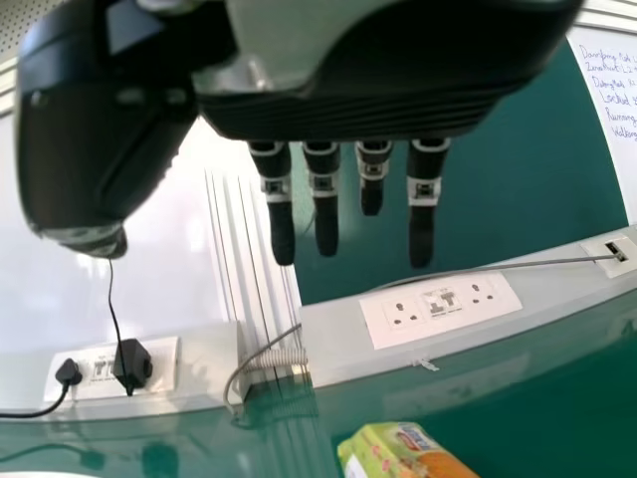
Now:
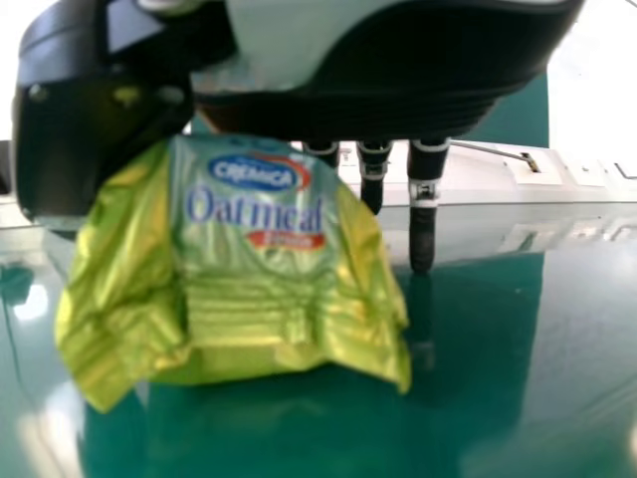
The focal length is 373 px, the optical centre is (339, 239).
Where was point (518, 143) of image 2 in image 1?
[599, 232]
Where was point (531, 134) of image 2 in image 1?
[609, 215]
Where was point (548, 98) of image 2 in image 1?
[615, 174]
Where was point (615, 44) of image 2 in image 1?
out of view
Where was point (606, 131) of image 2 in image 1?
out of view
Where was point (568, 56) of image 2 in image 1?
[621, 124]
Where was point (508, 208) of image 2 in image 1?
[608, 309]
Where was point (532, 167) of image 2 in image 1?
[620, 256]
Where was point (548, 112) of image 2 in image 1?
[619, 188]
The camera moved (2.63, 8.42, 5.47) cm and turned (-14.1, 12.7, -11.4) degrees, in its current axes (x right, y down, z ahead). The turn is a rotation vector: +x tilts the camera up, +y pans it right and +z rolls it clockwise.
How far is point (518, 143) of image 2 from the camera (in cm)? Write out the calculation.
Same point in image 1: (599, 232)
Lens distortion: too large to triangulate
Depth ≈ 63.1 cm
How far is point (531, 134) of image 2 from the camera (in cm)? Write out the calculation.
Same point in image 1: (609, 215)
Lens distortion: too large to triangulate
Depth ≈ 64.0 cm
